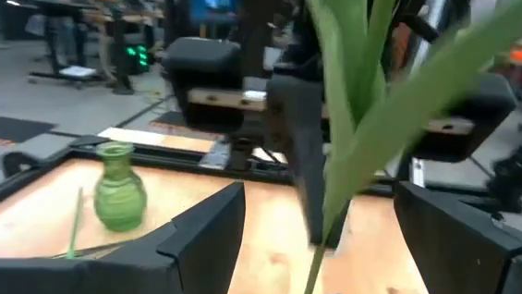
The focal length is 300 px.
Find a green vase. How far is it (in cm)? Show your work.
Pixel: (120, 194)
Opposite edges: (120, 142), (120, 231)
Apparent size = 231 - 142 = 89 px
Real size ≈ 13.8 cm
Depth = focal length × real size / apparent size = 300 × 13.8 / 89 = 46.5 cm
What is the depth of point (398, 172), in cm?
64.4
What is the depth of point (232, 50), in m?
0.161
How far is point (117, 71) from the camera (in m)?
3.635
